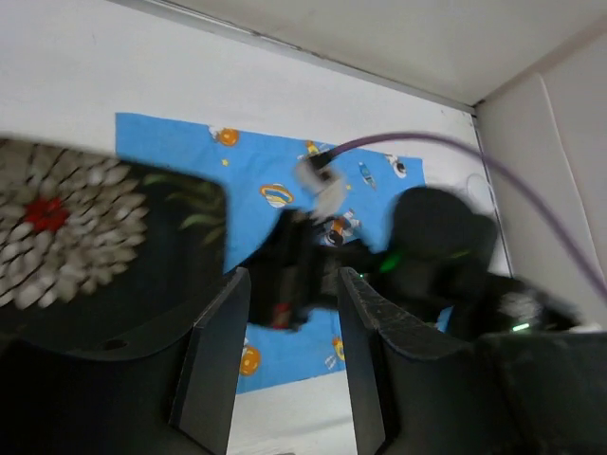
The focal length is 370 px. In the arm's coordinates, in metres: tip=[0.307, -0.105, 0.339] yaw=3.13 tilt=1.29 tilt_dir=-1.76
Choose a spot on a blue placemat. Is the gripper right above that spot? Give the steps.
Blue placemat: at (251, 163)
Going straight down, the gripper lands at: (153, 334)
Gap right in the image: about 0.105 m
Gap up in the image: about 0.244 m
Image right, in the arm's axes = (cos(yaw), sin(yaw)) = (cos(3.13), sin(3.13)) = (-1.000, 0.012)
Image up, in the arm's axes = (-sin(yaw), cos(yaw)) = (-0.012, -1.000)
Move = gap right * image right + gap up * image up = 0.105 * (-1.000, 0.012) + 0.244 * (-0.012, -1.000) = (-0.108, -0.243) m
New position = tip + move = (0.307, -0.105) + (-0.108, -0.243) = (0.199, -0.348) m
Distance to move = sqrt((-0.108)^2 + (-0.243)^2) = 0.266 m
Lined up (within 0.02 m)? 0.266 >= 0.02, so no
